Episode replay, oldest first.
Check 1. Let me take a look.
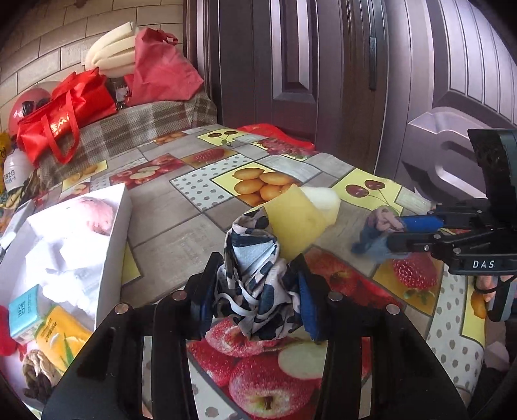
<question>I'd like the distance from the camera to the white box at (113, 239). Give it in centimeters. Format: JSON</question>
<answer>{"value_cm": 15.9}</answer>
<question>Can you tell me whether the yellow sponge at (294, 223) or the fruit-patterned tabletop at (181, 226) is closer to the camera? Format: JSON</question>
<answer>{"value": "yellow sponge"}</answer>
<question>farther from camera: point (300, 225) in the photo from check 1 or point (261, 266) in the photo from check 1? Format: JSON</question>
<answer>{"value": "point (300, 225) in the photo from check 1"}</answer>
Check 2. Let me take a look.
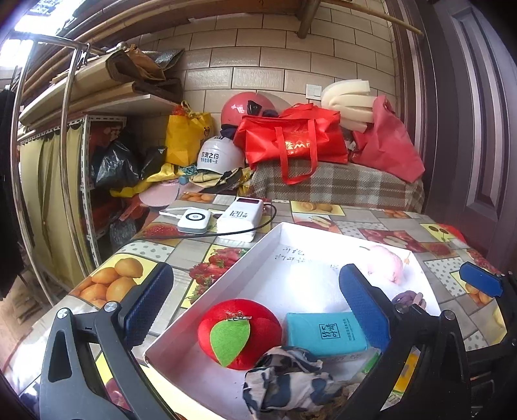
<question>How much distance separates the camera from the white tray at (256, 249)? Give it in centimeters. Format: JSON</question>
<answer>{"value_cm": 26.0}</answer>
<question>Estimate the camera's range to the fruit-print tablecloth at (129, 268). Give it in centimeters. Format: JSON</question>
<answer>{"value_cm": 22.9}</answer>
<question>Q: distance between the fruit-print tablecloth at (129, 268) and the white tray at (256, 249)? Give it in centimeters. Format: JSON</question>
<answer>{"value_cm": 18.3}</answer>
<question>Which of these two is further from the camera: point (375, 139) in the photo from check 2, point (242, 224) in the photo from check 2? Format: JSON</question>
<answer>{"value": "point (375, 139) in the photo from check 2"}</answer>
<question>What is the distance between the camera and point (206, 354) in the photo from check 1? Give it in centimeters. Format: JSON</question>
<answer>{"value_cm": 11.2}</answer>
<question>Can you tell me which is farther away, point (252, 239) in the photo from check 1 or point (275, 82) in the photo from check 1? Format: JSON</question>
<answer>{"value": "point (275, 82) in the photo from check 1"}</answer>
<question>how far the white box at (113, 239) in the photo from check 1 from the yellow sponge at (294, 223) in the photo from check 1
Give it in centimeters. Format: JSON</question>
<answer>{"value_cm": 17.2}</answer>
